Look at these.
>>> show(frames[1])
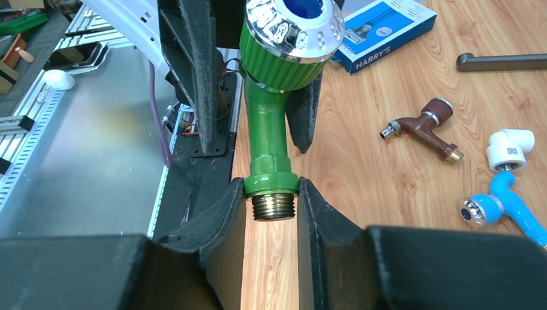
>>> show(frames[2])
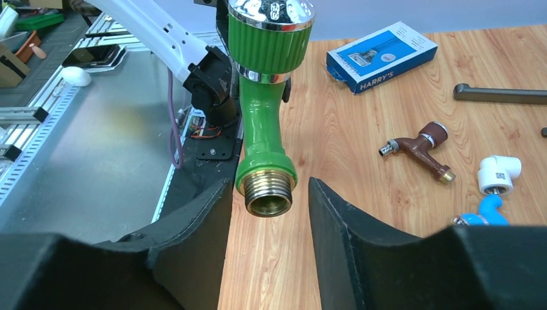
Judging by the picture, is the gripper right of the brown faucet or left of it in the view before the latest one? left
